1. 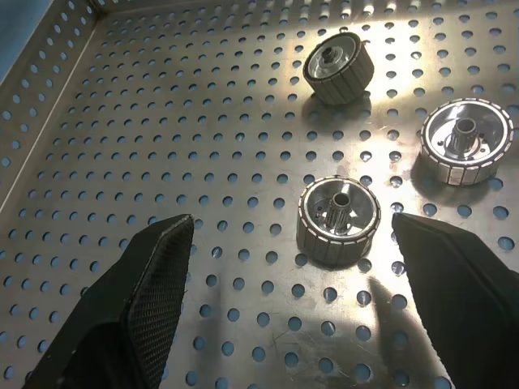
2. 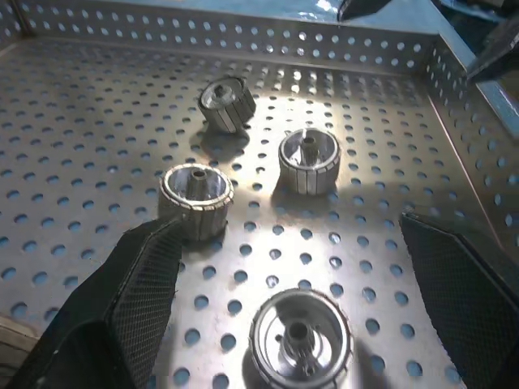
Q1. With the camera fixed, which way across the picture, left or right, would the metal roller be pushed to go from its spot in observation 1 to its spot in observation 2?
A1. left

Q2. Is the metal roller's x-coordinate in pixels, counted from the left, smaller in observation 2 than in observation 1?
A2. yes

